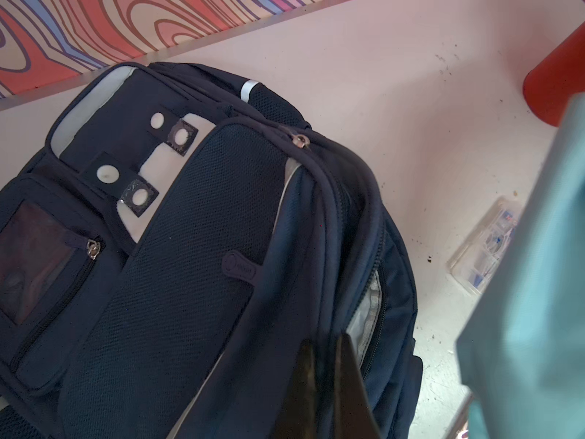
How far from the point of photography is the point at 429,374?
0.888 ft

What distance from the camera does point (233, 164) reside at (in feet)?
0.616

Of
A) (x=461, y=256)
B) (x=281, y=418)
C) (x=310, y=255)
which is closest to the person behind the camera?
(x=281, y=418)

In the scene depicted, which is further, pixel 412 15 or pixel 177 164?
pixel 412 15

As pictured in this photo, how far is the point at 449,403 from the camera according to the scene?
0.864 feet

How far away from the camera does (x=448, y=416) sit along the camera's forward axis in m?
0.260

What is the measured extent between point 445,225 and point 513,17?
38.1 cm

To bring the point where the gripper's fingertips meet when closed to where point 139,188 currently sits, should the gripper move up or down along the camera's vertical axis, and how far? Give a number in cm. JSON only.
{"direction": "up", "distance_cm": 7.6}

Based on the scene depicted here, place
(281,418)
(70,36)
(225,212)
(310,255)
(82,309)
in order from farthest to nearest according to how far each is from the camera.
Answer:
1. (70,36)
2. (82,309)
3. (225,212)
4. (310,255)
5. (281,418)

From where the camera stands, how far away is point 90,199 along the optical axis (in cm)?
24.0

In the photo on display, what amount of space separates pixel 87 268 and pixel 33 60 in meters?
0.346

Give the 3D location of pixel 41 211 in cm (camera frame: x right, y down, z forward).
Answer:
(-23.3, -0.7, 24.8)

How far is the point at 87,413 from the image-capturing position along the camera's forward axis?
181mm

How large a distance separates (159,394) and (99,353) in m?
0.054

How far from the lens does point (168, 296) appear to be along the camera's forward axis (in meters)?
0.185

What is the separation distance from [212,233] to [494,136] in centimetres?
40.5

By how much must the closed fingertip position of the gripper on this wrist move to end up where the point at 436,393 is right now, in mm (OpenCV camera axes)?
(155, 134, 171)

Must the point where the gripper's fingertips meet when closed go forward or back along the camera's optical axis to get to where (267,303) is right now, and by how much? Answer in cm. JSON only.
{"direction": "forward", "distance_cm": 3.9}

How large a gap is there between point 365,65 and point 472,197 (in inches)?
9.66

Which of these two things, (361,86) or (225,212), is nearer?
(225,212)

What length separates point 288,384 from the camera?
0.074m

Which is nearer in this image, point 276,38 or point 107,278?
point 107,278

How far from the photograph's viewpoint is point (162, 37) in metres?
0.400

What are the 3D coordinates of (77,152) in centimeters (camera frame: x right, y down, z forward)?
(-20.6, -6.1, 25.2)

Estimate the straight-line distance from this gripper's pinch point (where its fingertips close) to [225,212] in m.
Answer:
0.119

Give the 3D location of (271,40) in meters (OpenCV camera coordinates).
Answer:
(-0.033, -0.270, 0.395)

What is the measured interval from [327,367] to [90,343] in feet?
0.642
